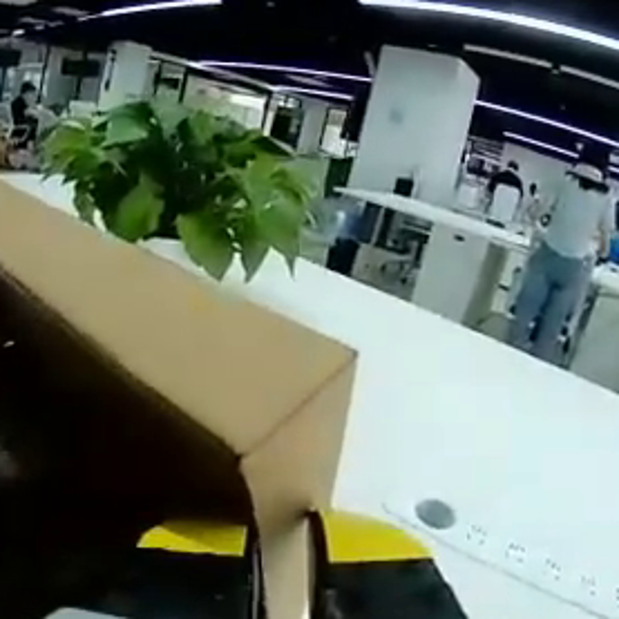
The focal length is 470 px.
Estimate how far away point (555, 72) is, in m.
4.374
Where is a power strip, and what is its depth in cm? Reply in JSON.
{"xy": [557, 577], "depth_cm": 30.5}
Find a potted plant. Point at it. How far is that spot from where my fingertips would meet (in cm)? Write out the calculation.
Where the fingertips would meet: at (320, 477), depth ~ 12.8 cm
Potted plant: at (184, 175), depth ~ 54.8 cm
Ahead = object depth - fingertip depth = 54.8 - 12.8 = 42.0 cm
Right of the fingertips ~ -12.8 cm
Down from the fingertips ~ -18.8 cm
Straight-line distance = sqrt(ahead**2 + right**2 + down**2) = sqrt(42.0**2 + (-12.8)**2 + (-18.8)**2) = 47.8 cm
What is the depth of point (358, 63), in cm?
548.5
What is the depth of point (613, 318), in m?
2.395
